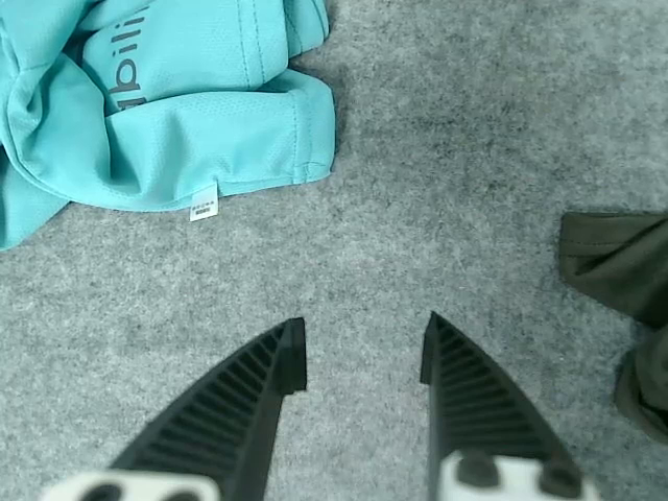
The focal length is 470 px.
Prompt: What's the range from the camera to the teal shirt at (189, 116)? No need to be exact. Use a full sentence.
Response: Seen from the camera, the teal shirt at (189, 116) lies at a depth of 18 cm.

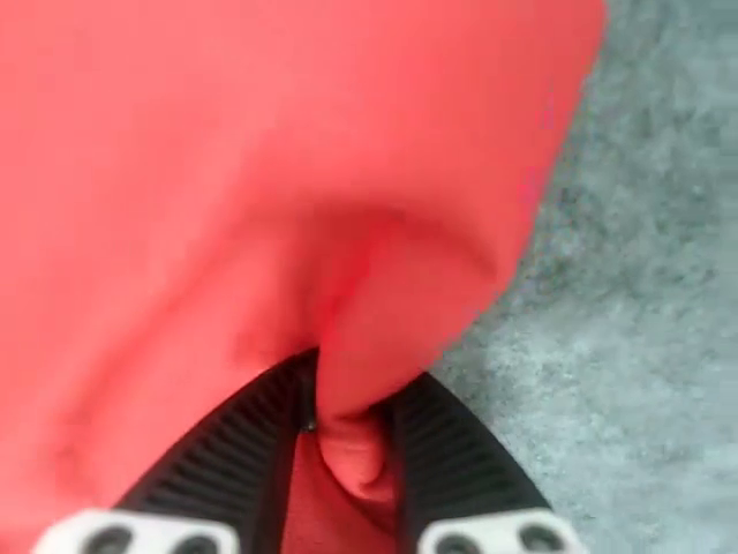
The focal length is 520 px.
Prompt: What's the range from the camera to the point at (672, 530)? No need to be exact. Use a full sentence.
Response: Seen from the camera, the point at (672, 530) lies at a depth of 15 cm.

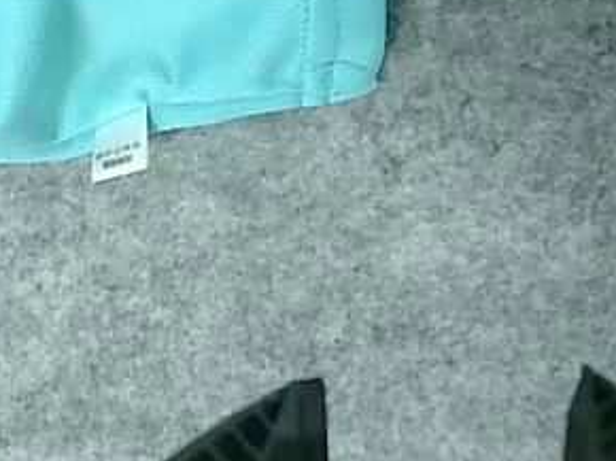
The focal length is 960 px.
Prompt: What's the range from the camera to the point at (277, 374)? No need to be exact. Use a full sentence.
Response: Seen from the camera, the point at (277, 374) lies at a depth of 22 cm.

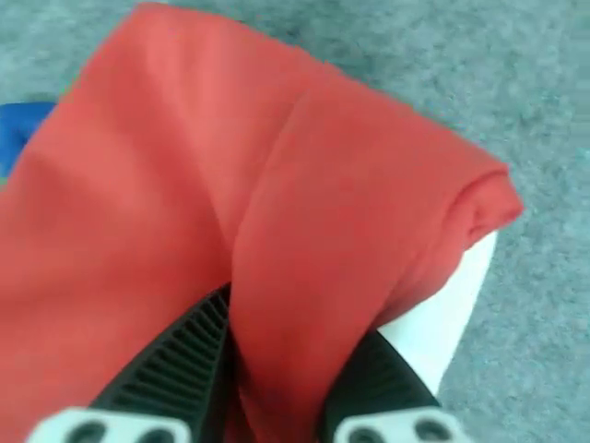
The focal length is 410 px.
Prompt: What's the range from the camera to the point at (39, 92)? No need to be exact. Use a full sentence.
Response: Seen from the camera, the point at (39, 92) lies at a depth of 19 cm.

